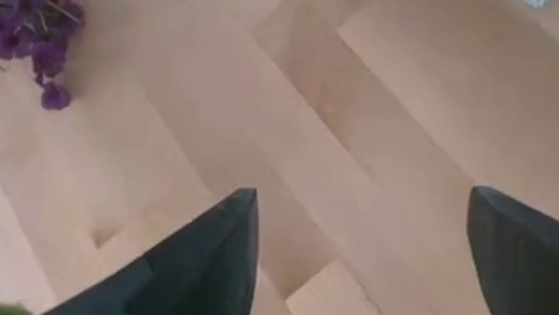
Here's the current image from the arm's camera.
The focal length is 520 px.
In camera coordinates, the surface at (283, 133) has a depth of 35.9 cm.
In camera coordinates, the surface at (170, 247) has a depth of 7.7 cm.
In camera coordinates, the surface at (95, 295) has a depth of 6.4 cm.
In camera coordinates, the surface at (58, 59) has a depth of 42.8 cm.
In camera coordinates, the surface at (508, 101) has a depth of 31.1 cm.
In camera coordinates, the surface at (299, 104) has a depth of 35.9 cm.
